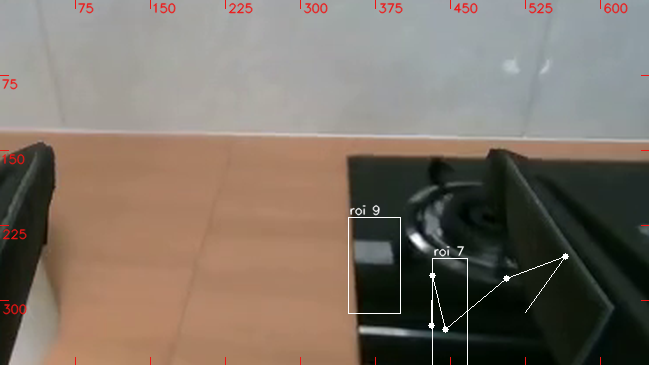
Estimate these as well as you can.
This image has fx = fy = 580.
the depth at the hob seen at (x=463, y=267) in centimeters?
71.0 cm

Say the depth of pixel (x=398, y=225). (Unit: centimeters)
76.9 cm

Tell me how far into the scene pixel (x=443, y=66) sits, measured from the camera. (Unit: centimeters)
93.1 cm

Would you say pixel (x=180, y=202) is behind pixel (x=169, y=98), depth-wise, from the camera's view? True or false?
False

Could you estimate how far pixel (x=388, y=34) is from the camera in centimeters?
89.7 cm

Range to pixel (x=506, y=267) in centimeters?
70.3 cm

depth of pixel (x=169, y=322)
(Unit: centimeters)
61.7 cm

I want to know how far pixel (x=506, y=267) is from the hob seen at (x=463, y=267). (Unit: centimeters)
4.5 cm

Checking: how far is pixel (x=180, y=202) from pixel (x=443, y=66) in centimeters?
45.9 cm

